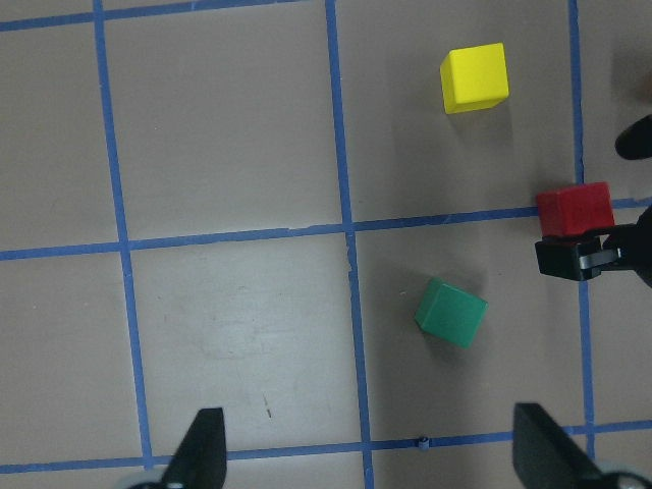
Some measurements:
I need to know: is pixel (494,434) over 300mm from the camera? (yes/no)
yes

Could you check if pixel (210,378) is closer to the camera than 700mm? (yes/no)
yes

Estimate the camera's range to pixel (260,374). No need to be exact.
approx. 510mm

